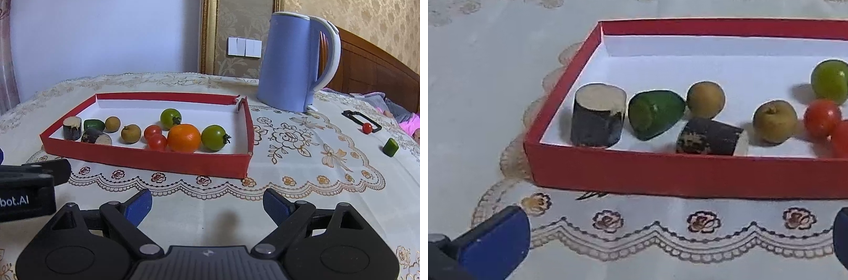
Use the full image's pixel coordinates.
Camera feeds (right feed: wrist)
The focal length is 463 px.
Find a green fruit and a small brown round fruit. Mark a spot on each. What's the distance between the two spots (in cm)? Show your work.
Green fruit: at (656, 113), depth ≈ 30.1 cm
Small brown round fruit: at (706, 99), depth ≈ 31.0 cm
Gap in the image plane ≈ 3.4 cm
Depth gap = 31.0 - 30.1 = 0.9 cm
Total distance = √(gap in the image plane² + depth gap²) = √(3.4² + 0.9²) = 3.5 cm
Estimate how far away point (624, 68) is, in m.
0.40
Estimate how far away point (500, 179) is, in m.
0.27
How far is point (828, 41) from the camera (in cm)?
39.5
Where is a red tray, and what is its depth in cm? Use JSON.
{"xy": [775, 175], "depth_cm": 24.1}
